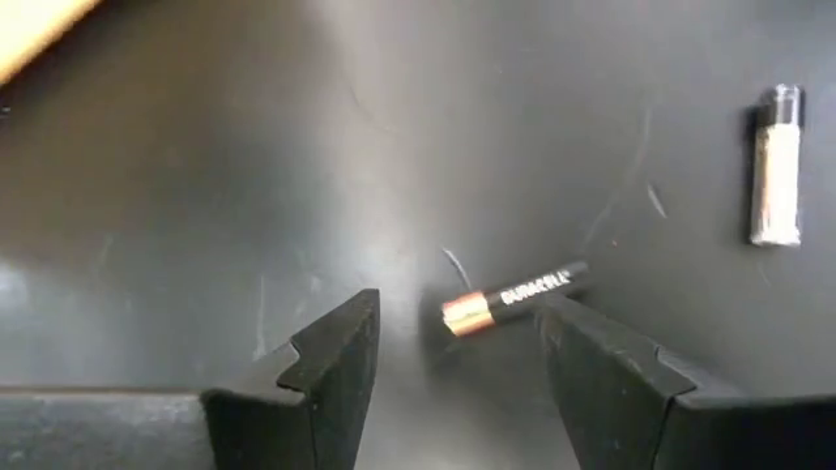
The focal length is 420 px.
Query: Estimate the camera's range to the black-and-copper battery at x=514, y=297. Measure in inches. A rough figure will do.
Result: I'd estimate 5in.
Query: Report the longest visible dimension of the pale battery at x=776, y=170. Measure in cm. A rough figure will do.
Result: I make the pale battery at x=776, y=170 about 5cm.
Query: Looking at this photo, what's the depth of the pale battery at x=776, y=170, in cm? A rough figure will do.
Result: The pale battery at x=776, y=170 sits about 13cm away.
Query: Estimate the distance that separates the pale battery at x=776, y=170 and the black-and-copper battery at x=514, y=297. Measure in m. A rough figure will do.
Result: I'd say 0.09m.
